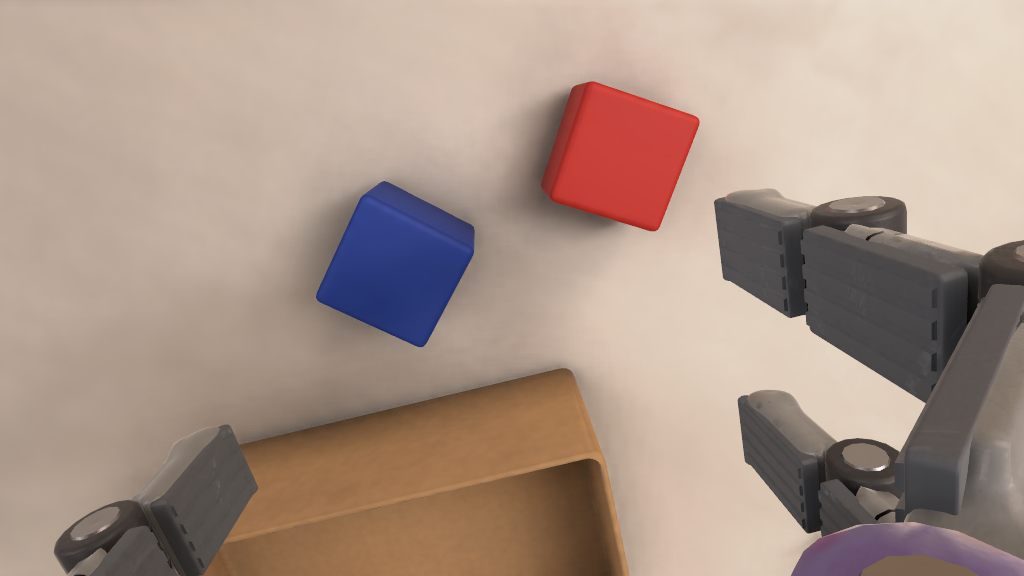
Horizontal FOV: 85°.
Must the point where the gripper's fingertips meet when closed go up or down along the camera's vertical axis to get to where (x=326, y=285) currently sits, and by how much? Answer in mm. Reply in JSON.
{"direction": "up", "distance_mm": 29}

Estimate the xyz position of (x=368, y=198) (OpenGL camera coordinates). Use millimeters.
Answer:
(-56, 35, -217)

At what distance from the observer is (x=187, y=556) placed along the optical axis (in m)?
0.118

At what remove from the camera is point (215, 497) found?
12.9 centimetres

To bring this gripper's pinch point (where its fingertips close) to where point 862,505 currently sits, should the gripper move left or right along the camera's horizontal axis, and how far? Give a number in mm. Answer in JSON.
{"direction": "right", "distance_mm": 73}

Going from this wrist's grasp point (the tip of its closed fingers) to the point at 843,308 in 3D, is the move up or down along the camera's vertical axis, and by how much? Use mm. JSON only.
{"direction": "up", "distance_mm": 25}

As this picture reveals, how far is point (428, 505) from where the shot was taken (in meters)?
0.315

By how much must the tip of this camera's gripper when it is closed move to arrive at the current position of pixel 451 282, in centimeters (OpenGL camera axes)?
(-1.8, 3.0, -8.5)

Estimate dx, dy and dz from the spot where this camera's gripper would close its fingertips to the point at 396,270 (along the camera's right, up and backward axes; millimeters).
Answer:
(-40, 35, -82)

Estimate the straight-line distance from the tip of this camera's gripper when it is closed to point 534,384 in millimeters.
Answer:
144

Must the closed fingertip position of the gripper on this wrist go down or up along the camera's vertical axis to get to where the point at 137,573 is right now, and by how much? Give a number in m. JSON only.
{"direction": "down", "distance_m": 0.024}

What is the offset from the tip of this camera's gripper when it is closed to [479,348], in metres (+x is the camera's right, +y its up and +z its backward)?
(-0.010, -0.004, -0.148)

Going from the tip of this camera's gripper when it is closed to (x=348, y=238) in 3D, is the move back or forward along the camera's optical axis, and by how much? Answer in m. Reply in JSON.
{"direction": "forward", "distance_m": 0.077}

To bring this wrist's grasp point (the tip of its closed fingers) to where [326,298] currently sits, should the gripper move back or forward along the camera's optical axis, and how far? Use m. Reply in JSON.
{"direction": "forward", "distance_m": 0.083}

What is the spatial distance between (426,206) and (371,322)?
6.0cm

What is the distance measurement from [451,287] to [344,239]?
4.7 cm

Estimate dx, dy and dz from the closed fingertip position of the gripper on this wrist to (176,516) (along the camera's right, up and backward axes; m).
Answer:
(-0.063, -0.019, 0.029)

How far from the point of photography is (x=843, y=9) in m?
0.253

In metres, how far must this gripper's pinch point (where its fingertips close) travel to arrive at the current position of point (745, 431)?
0.069

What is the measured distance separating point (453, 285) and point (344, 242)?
4.7cm
